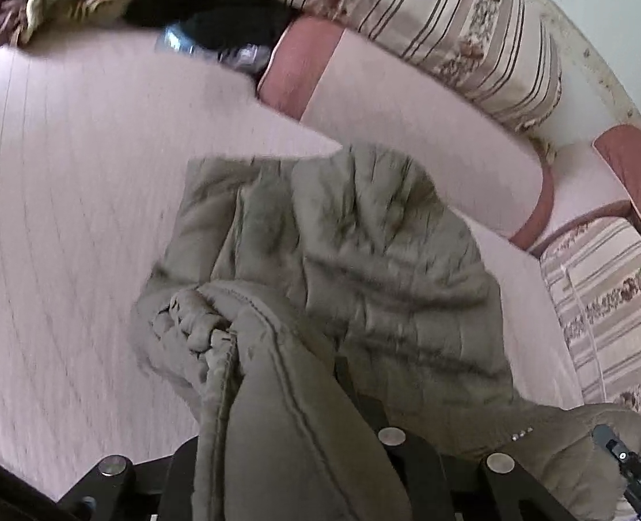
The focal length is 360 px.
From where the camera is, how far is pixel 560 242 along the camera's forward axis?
0.839 m

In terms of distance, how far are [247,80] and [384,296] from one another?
0.545m

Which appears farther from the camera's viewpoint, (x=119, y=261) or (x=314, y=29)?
(x=314, y=29)

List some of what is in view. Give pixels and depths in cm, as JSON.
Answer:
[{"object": "olive-grey puffer jacket", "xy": [353, 260], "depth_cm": 36.3}]

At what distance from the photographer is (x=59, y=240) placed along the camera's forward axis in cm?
29.0

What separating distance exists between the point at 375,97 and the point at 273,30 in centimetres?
27.1

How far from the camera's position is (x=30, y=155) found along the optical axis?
31.8 centimetres

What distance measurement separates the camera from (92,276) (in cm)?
29.1

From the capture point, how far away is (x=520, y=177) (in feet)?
2.558

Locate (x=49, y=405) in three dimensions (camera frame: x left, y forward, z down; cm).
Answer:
(22.0, 20.6, 11.5)

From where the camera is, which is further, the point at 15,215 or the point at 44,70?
the point at 44,70

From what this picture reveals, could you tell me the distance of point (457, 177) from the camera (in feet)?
2.506

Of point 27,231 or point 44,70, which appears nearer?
point 27,231

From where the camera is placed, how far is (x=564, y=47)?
68.8 centimetres

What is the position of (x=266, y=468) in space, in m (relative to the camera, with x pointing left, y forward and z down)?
(0.011, 0.063, 0.043)

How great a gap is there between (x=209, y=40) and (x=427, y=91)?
46.9 cm

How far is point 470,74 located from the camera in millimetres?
646

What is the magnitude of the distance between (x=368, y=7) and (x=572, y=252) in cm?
79.4
